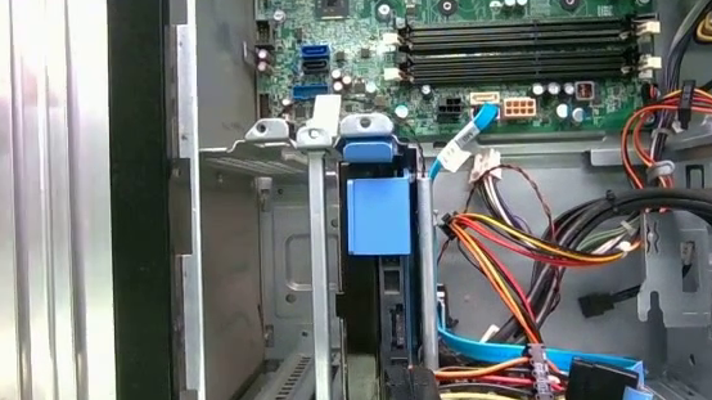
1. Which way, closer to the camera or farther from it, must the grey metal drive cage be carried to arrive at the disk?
closer
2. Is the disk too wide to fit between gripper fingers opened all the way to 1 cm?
yes
